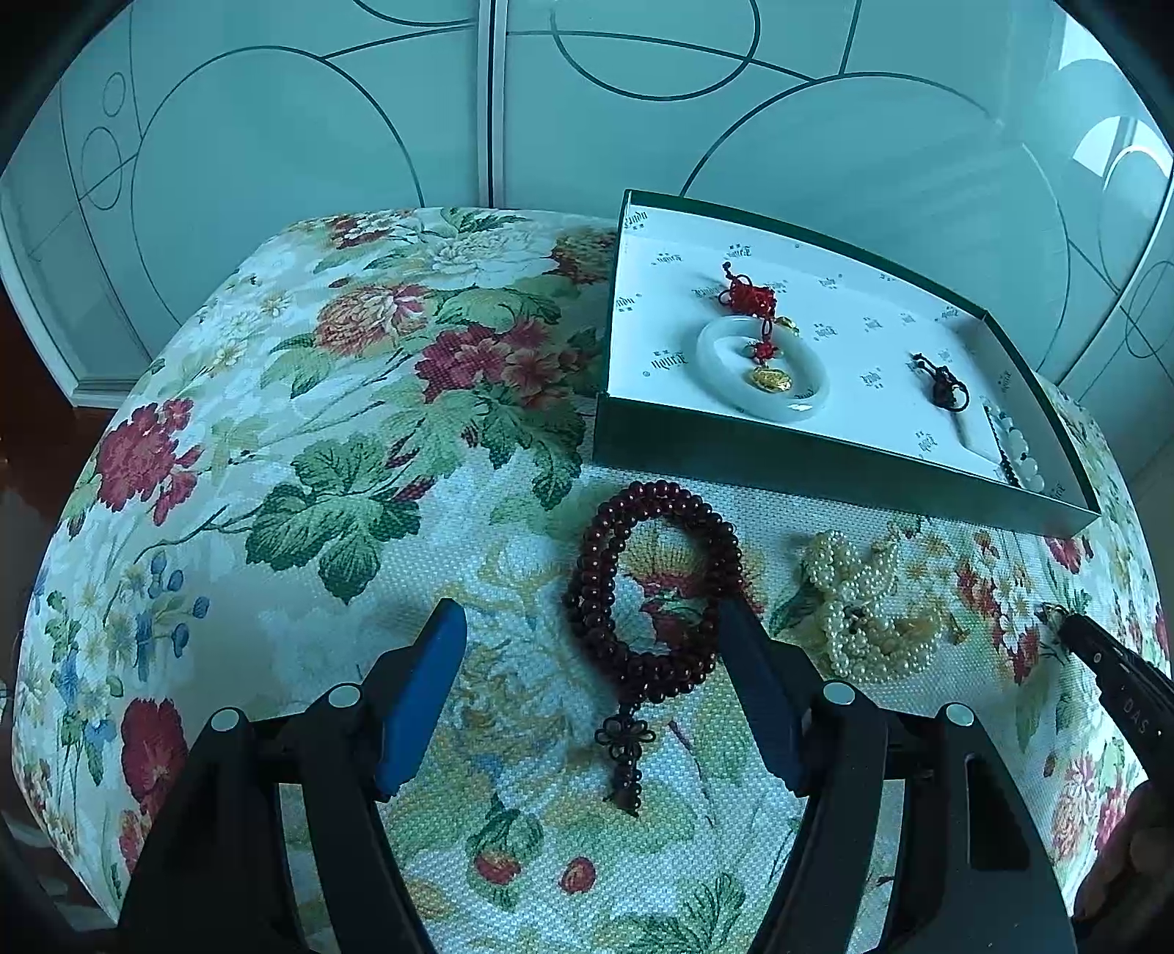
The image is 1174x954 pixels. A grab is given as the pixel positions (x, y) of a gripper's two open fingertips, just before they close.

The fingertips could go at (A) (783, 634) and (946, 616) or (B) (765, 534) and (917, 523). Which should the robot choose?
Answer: A

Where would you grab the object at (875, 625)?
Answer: [[786, 627], [944, 616]]

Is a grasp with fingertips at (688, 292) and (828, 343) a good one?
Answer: Yes

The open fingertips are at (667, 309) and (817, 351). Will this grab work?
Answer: No

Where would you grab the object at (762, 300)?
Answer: [[687, 323], [845, 403]]

